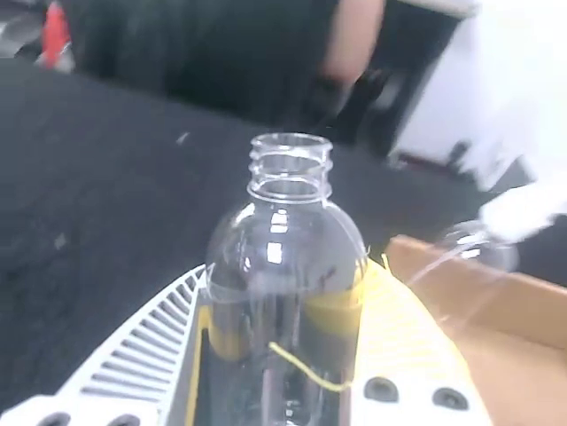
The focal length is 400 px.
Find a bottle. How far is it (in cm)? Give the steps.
Position in the image: (286, 256)
Endpoints: (207, 279), (361, 279)
Size in the image = 361 - 207 = 154 px
True size ~ 4.0 cm
Depth = focal length * true size / size in the image = 400 * 4.0 / 154 = 10.4 cm
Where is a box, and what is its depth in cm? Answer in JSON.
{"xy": [512, 342], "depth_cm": 28.0}
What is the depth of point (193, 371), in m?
0.094
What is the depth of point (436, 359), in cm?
8.6
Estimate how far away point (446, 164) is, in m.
1.740
